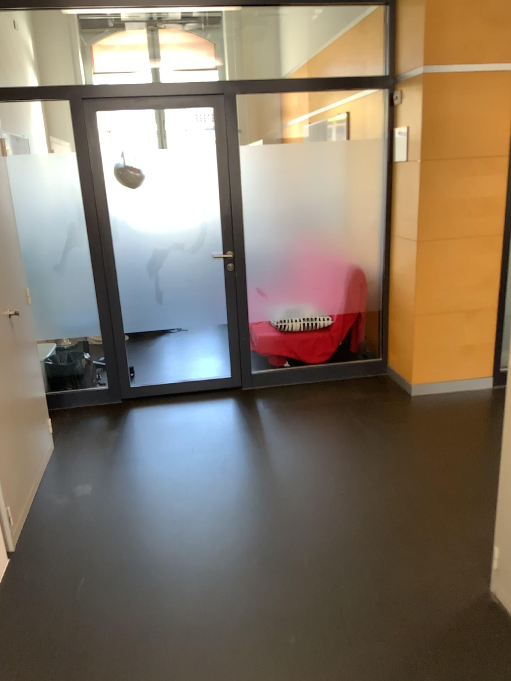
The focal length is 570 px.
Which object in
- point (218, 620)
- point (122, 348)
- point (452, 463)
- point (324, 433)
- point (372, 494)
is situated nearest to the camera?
point (218, 620)

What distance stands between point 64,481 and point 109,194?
187cm

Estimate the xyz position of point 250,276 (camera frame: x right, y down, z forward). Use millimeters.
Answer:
(-30, -404, 4047)

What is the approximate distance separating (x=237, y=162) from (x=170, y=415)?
1770 mm

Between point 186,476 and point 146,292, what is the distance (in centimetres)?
146

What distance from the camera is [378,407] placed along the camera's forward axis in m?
3.84

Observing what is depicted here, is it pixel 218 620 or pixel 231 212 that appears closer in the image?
pixel 218 620

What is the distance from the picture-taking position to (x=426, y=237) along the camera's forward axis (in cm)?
363

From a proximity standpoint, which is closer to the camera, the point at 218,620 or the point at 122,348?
the point at 218,620

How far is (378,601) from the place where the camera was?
2109 mm

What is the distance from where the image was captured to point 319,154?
12.8 feet

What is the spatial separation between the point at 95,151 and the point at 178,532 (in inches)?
96.3

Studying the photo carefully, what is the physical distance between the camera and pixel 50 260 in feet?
12.5

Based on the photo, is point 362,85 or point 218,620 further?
point 362,85

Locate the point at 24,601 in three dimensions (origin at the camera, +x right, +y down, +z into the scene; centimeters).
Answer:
(-90, 104, 220)

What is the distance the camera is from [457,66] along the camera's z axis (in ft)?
11.1

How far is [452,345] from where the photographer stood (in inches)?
153

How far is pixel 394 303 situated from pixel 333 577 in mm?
2338

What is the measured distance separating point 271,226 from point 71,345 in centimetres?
163

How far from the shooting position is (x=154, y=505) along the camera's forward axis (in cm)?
280

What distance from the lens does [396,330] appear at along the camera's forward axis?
4.13m

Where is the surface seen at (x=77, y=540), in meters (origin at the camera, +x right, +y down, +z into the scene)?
(-0.80, 0.94, 2.56)

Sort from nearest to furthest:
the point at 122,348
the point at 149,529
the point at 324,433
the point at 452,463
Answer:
the point at 149,529 < the point at 452,463 < the point at 324,433 < the point at 122,348
